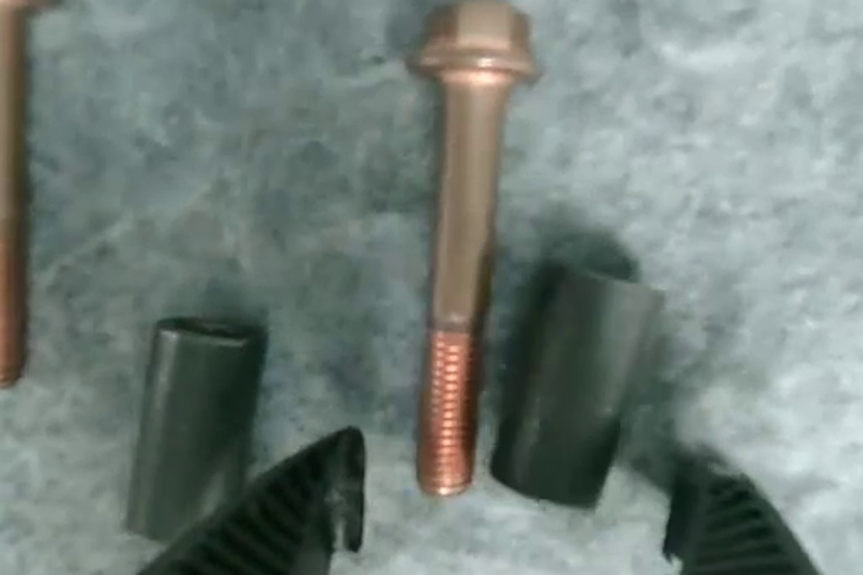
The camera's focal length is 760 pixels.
> Using the inner copper-coloured hex-head bolt as the anchor, which vertical direction in the image is the inner black cylindrical sleeve at pixel 573,385? Answer up or down.
down
> Does the inner black cylindrical sleeve at pixel 573,385 have a width below 3.9 centimeters?
Yes
> On the image's horizontal axis, does the inner copper-coloured hex-head bolt fall left or right of the outer black cylindrical sleeve at pixel 194,429?
right
